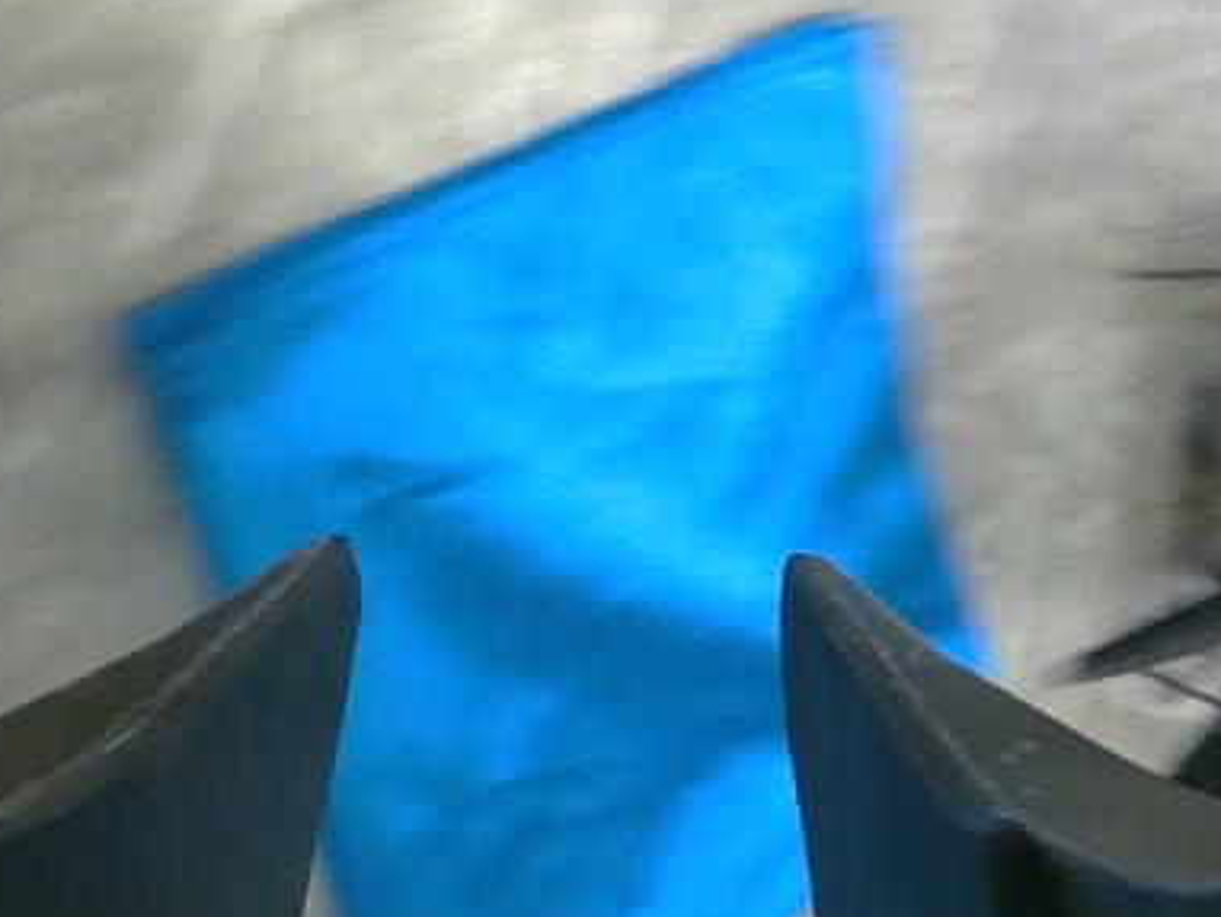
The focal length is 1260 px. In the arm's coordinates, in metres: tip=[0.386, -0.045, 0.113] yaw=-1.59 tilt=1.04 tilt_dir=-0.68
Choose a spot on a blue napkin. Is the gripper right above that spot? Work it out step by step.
Blue napkin: at (576, 381)
Spot straight below the gripper: (151, 468)
Gap right in the picture: about 0.104 m
Gap up in the picture: about 0.010 m
Picture right, in the arm's axes = (cos(yaw), sin(yaw)) = (cos(-1.59), sin(-1.59)) = (-0.019, -1.000)
Picture up, in the arm's axes = (-sin(yaw), cos(yaw)) = (1.000, -0.019)
Move = gap right * picture right + gap up * picture up = 0.104 * (-0.019, -1.000) + 0.010 * (1.000, -0.019) = (0.008, -0.104) m
Goal = tip + move = (0.386, -0.045) + (0.008, -0.104) = (0.394, -0.149) m
Length of the move = sqrt(0.008^2 + (-0.104)^2) = 0.104 m
Lined up (within 0.02 m)? 0.104 >= 0.02, so no
